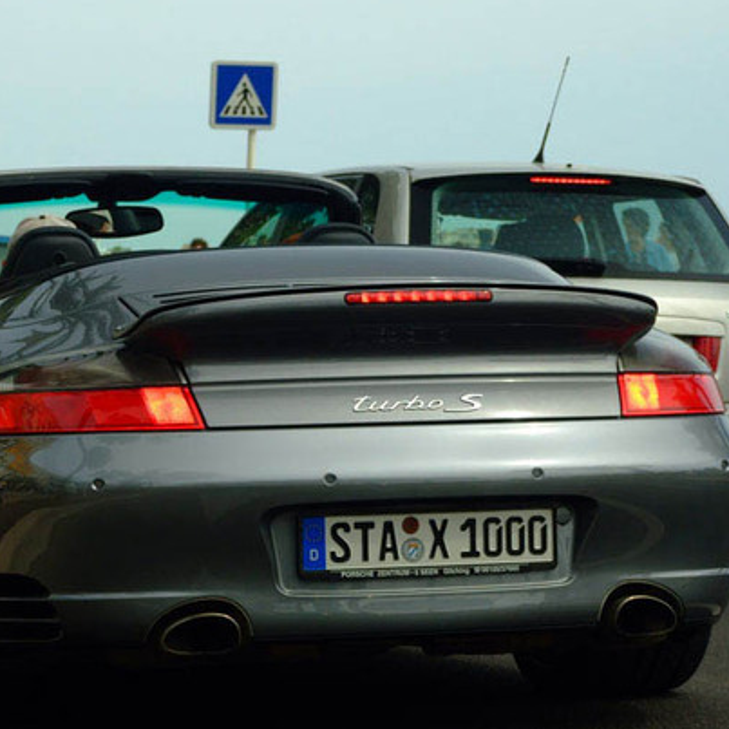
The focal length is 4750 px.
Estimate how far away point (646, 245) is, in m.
19.442
